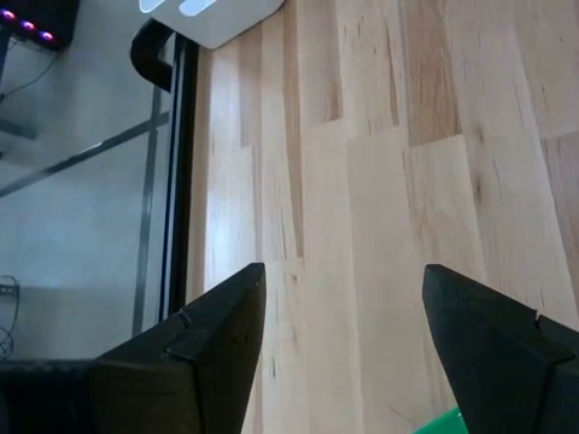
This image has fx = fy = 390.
the white bin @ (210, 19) left-right relation to gripper - Left
the white bin depth along approach from the gripper tips - 34 cm
required vertical fingertip shift to the white bin, wrist frame - 11 cm up
